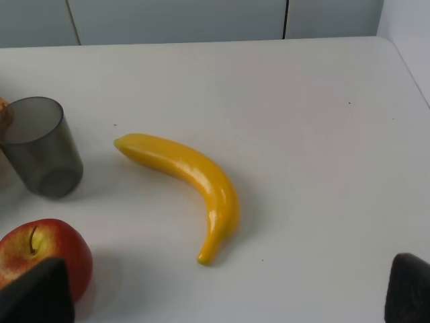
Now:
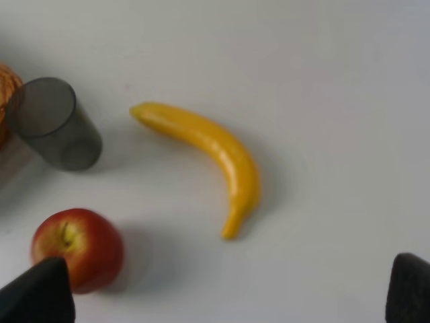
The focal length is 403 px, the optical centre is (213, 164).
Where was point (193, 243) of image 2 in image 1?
[168, 268]
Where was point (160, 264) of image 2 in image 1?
[130, 290]
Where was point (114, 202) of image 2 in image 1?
[88, 228]
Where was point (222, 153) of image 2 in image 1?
[202, 177]
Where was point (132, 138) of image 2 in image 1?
[114, 170]
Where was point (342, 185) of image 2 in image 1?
[322, 216]
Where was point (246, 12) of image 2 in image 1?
[230, 72]
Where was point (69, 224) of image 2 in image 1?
[38, 230]
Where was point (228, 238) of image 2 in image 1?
[204, 263]
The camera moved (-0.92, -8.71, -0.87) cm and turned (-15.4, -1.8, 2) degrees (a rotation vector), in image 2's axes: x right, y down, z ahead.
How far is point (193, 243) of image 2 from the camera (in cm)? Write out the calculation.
Match in image 1: (168, 268)
Lens distortion: small
With the camera's turn undone = (168, 268) rotated by (15.4, 1.8, -2) degrees = (184, 159)
Disparity in y = 159 - 243 = -84 px
Pixels from centre = 159 - 164 = -5 px
Depth = (focal length * move down - pixels from centre * move ahead) / disparity = (403 * (-8.71) - (-5) * (-0.87)) / (-84) = (-3510.13 - 4.35) / (-84) = -3514.48 / (-84) = 41.8 cm
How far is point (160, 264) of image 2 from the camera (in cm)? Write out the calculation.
Match in image 1: (130, 290)
Lens distortion: small
With the camera's turn undone = (130, 290) rotated by (15.4, 1.8, -2) degrees = (149, 180)
Disparity in y = 180 - 264 = -84 px
Pixels from centre = 180 - 164 = 16 px
Depth = (focal length * move down - pixels from centre * move ahead) / disparity = (403 * (-8.71) - 16 * (-0.87)) / (-84) = (-3510.13 - (-13.92)) / (-84) = -3496.21 / (-84) = 41.6 cm
